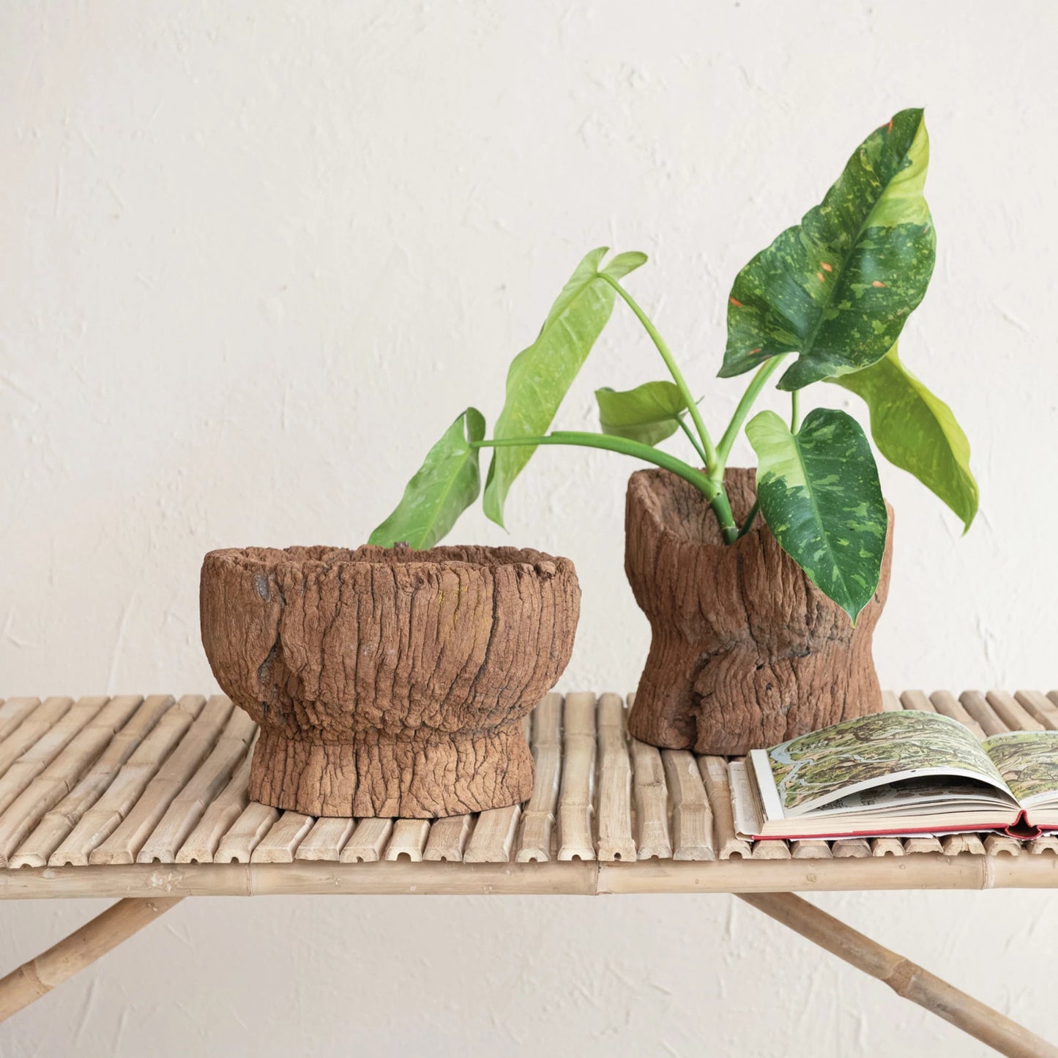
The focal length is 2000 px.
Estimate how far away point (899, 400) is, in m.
1.72
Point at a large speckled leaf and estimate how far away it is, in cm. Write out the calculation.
Location: (842, 266)
Endpoints: (728, 377), (925, 123)
Apparent size = √((925 − 728)² + (377 − 123)²) = 321 px
Physical size ≈ 25.0 cm
Distance = focal length × physical size / apparent size = 2000 × 25.0 / 321 = 155.8 cm
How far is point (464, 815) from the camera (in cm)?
155.6
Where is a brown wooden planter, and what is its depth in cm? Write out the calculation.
Location: (389, 670)
Endpoints: (211, 663), (560, 673)
Apparent size = √((560 − 211)² + (673 − 663)²) = 349 px
Physical size ≈ 26.5 cm
Distance = focal length × physical size / apparent size = 2000 × 26.5 / 349 = 151.9 cm
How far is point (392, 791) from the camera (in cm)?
154.7
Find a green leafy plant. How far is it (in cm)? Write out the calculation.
Location: (768, 326)
Endpoints: (370, 537), (925, 292)
Apparent size = √((925 − 370)² + (537 − 292)²) = 607 px
Physical size ≈ 47.8 cm
Distance = focal length × physical size / apparent size = 2000 × 47.8 / 607 = 157.5 cm
